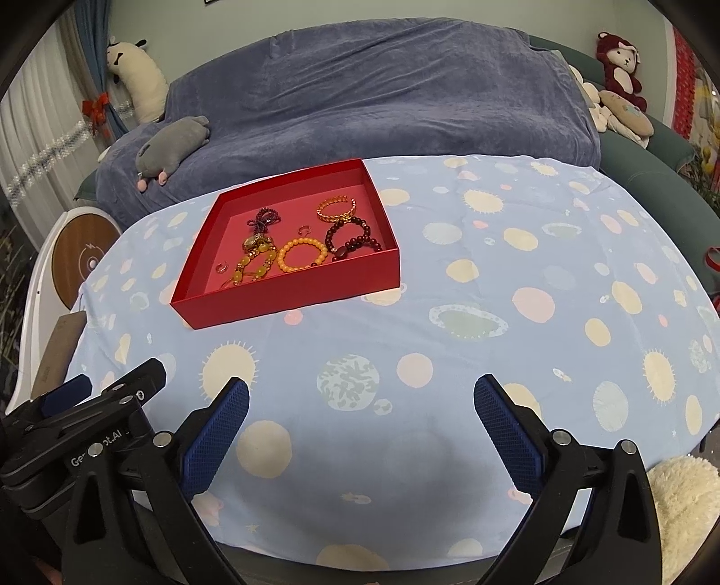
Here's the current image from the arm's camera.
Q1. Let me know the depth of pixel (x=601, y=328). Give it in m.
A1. Estimated at 0.209 m.

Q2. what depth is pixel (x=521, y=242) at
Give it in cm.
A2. That's 30.2 cm.

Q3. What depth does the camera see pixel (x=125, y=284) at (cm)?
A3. Estimated at 37.1 cm.

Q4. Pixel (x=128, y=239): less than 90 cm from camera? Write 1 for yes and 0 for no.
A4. 1

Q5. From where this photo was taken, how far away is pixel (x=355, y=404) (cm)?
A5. Pixel (x=355, y=404) sits about 20.9 cm away.

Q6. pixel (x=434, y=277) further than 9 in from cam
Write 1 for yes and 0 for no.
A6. 1

